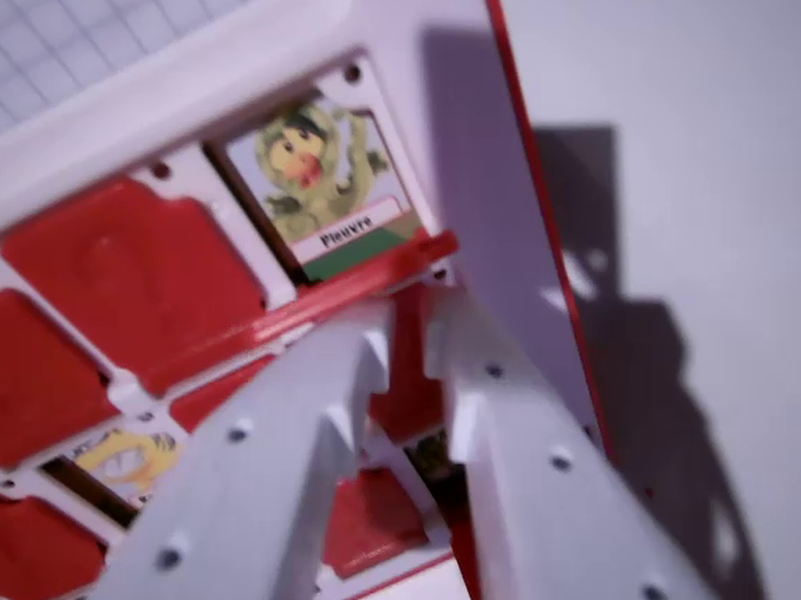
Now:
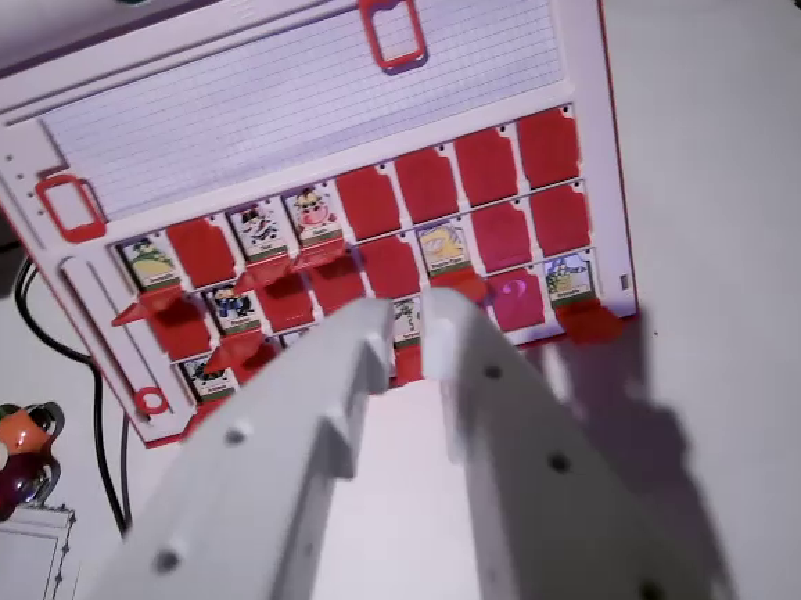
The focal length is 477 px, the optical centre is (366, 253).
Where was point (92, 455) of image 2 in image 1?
out of view
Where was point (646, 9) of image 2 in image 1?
out of view
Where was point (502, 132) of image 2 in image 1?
[165, 183]
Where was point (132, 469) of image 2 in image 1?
out of view
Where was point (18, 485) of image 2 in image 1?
out of view
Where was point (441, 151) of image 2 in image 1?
out of view
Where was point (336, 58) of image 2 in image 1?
out of view
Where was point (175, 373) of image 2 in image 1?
out of view
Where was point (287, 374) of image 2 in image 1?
on the gripper
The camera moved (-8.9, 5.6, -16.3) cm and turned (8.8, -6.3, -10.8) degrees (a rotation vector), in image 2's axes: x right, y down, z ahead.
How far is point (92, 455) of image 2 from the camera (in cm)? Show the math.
Match in image 1: out of view, so can't triangulate
Depth by eye ≈ 31.4 cm
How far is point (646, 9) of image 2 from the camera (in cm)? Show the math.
Match in image 1: out of view, so can't triangulate
Depth by eye ≈ 36.9 cm
